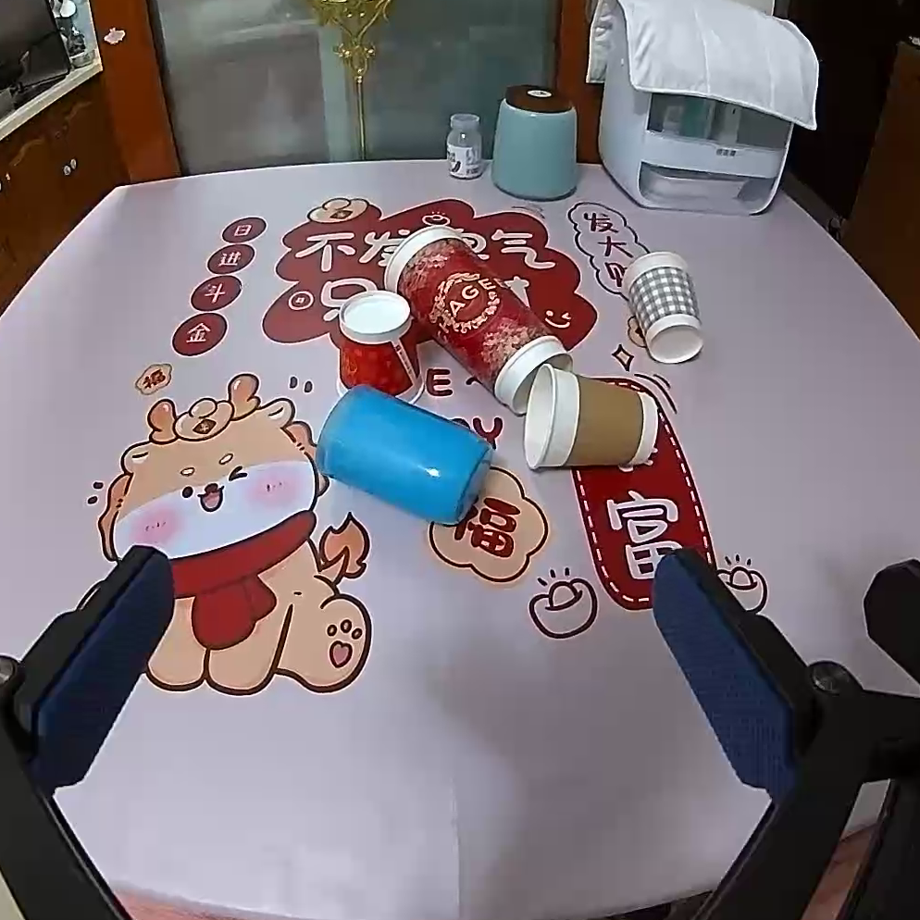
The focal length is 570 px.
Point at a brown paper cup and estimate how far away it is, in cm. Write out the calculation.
Pixel: (582, 421)
Endpoints: (584, 467), (599, 381)
Size in pixels = sqrt((599 - 584)^2 + (467 - 381)^2) = 87 px
Real size ≈ 6.1 cm
Depth = focal length * real size / size in pixels = 570 * 6.1 / 87 = 40.0 cm
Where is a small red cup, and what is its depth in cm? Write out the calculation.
Pixel: (376, 354)
Endpoints: (341, 346), (416, 346)
Size in pixels = 416 - 341 = 75 px
Real size ≈ 5.6 cm
Depth = focal length * real size / size in pixels = 570 * 5.6 / 75 = 42.6 cm
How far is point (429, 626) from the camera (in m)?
0.331
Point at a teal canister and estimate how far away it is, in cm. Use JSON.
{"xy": [536, 163], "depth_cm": 67.3}
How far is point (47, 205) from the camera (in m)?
1.583
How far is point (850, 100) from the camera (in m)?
2.016
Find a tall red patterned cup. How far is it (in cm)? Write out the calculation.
Pixel: (464, 304)
Endpoints: (443, 346), (506, 286)
Size in pixels = sqrt((506 - 443)^2 + (346 - 286)^2) = 87 px
Real size ≈ 7.0 cm
Depth = focal length * real size / size in pixels = 570 * 7.0 / 87 = 45.9 cm
